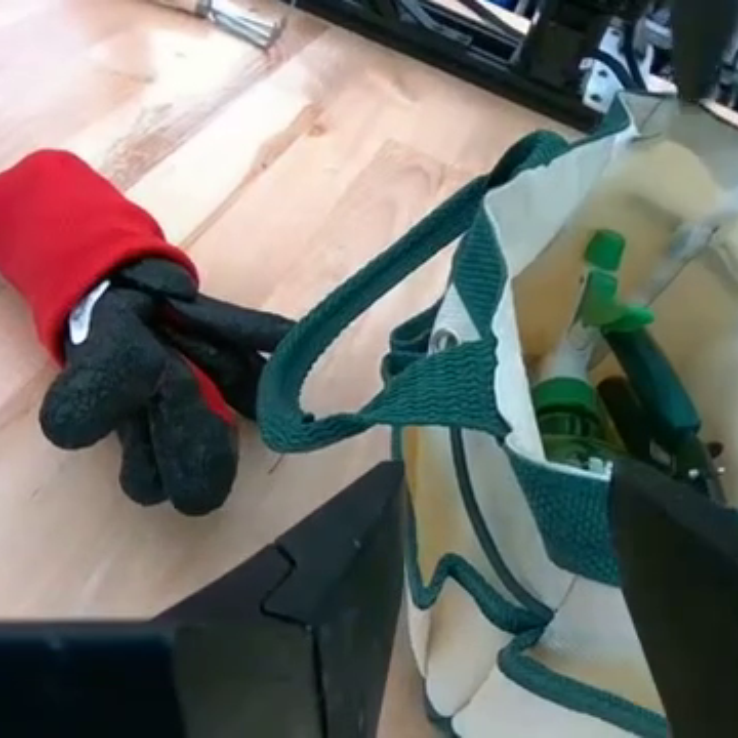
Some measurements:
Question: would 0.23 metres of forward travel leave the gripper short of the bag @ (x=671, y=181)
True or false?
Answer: false

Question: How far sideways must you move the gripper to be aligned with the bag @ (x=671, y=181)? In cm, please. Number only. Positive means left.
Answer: -7.2

